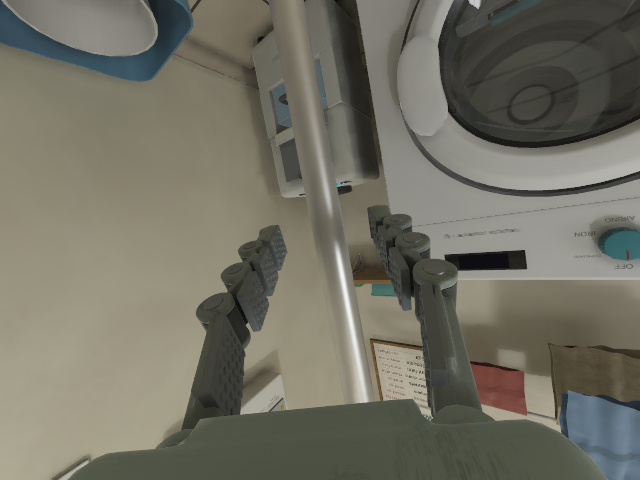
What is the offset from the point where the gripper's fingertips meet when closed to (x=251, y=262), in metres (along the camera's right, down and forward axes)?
(-0.038, 0.010, -0.025)

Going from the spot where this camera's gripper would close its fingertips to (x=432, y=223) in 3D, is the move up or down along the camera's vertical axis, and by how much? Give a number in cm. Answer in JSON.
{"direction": "up", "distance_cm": 3.6}

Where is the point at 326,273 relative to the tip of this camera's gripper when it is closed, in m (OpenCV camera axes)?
(0.001, 0.020, 0.010)

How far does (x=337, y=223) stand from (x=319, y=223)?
0.012 metres

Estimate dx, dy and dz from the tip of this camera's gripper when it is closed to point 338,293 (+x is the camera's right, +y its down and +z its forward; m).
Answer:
(0.009, 0.033, 0.009)

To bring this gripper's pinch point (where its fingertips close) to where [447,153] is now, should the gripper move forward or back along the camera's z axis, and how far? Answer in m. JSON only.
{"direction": "forward", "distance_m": 0.294}

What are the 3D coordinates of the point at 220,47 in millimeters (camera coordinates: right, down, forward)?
(-354, -684, 863)

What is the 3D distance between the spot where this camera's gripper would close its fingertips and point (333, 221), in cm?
1.6

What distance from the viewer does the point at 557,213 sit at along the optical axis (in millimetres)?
396

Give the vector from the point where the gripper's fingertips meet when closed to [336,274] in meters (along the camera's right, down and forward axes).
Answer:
(0.007, 0.020, 0.008)

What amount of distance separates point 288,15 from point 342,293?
17.2 centimetres

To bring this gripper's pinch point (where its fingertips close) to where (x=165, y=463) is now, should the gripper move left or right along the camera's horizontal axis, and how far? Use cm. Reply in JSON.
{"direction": "left", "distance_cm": 2.8}

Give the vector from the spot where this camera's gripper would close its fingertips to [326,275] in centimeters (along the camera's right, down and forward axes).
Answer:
(0.1, 2.1, 1.0)

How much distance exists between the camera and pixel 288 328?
3.427 ft

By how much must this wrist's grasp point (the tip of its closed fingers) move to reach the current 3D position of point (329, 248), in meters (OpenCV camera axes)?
(0.003, 0.004, 0.006)

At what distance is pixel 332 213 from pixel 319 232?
0.048 feet

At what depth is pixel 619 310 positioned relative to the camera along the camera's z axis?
82.1cm

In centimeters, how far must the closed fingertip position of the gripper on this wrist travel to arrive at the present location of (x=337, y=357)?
8.2

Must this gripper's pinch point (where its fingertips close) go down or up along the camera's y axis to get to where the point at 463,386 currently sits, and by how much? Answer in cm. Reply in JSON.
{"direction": "down", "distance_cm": 3.3}

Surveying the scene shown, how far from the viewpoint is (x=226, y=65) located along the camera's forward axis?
0.914 meters
